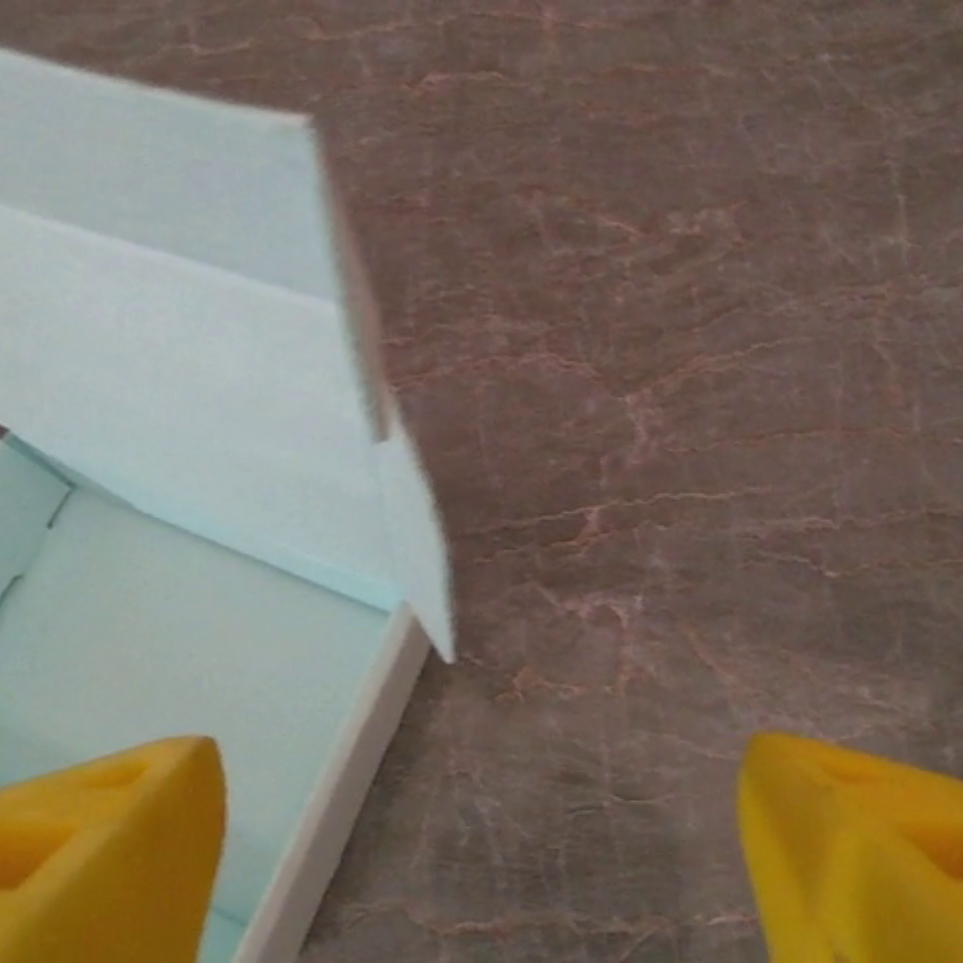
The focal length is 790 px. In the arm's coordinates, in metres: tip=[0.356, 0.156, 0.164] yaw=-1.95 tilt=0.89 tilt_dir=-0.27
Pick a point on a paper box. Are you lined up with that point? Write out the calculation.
Paper box: at (171, 604)
Going straight down, the gripper lands at: (546, 807)
Offset right in the picture ≈ -0.123 m
Offset up in the picture ≈ 0.063 m
Picture right, in the arm's axes = (cos(yaw), sin(yaw)) = (cos(-1.95), sin(-1.95)) = (-0.370, -0.929)
Picture up, in the arm's axes = (-sin(yaw), cos(yaw)) = (0.929, -0.370)
Move = offset right × picture right + offset up × picture up = -0.123 × (-0.370, -0.929) + 0.063 × (0.929, -0.370) = (0.104, 0.091) m
Goal = tip + move = (0.356, 0.156) + (0.104, 0.091) = (0.460, 0.247) m
Length of the move = √(0.104² + 0.091²) = 0.138 m
Lined up (within 0.02 m)? 0.138 ≥ 0.02, so no
